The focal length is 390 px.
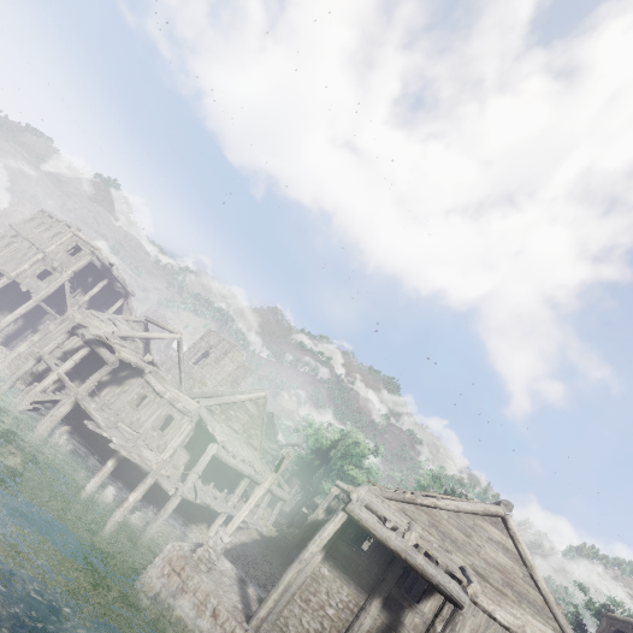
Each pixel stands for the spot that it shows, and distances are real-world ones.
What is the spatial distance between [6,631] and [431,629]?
39.8ft

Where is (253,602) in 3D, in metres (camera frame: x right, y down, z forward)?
(-2.34, 10.63, 13.60)

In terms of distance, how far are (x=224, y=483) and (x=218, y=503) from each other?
4408 mm

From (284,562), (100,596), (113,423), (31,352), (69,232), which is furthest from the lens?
(69,232)

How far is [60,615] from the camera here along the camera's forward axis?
8.54 meters

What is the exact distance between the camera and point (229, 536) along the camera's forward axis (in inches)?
521

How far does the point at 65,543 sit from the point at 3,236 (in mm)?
32262

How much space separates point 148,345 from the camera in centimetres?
3253

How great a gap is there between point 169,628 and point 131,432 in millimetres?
9963

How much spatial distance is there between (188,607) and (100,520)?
214 inches

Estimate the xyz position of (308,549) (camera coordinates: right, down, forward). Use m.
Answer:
(-0.26, 7.82, 12.36)

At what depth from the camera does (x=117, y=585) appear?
11213mm

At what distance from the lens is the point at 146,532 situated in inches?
628

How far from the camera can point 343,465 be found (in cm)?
3653

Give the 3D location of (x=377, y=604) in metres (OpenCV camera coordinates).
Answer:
(2.12, 10.13, 12.82)

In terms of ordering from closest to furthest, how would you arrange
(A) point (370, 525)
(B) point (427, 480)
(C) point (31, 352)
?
(A) point (370, 525) → (C) point (31, 352) → (B) point (427, 480)

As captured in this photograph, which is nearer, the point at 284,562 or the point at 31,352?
the point at 284,562

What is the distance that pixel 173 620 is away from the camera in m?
11.2

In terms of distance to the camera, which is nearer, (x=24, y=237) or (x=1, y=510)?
(x=1, y=510)

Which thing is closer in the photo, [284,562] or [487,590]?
[487,590]

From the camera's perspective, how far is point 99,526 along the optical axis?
1392 centimetres

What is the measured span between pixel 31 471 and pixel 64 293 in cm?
2128

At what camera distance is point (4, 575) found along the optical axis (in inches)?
329
